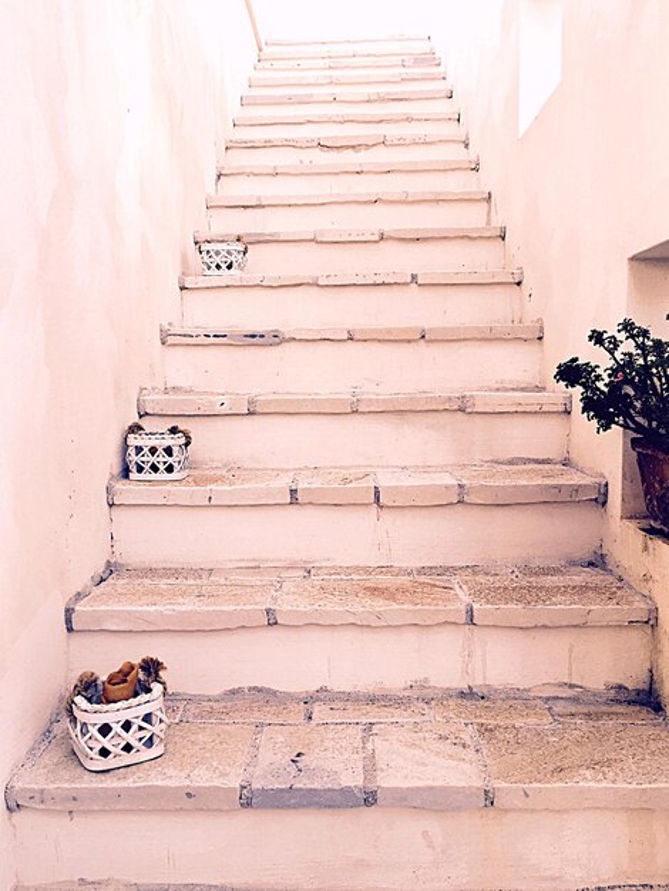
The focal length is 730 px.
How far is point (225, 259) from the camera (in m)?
2.77
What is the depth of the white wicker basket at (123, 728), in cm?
131.5
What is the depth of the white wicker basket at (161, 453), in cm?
194.1
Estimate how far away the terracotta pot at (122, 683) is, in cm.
133.0
